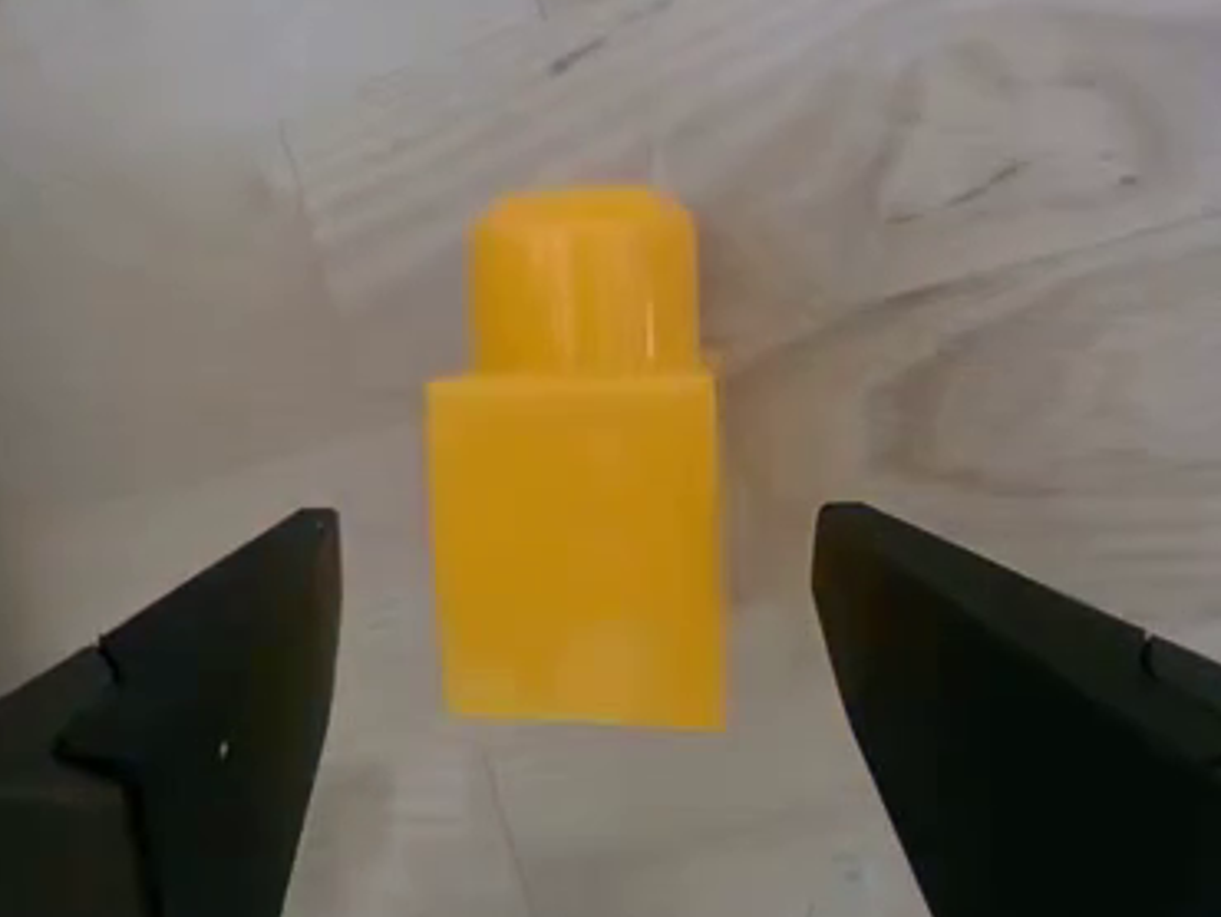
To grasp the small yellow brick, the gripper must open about 1.3 inches.
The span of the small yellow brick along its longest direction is 2.5 inches.
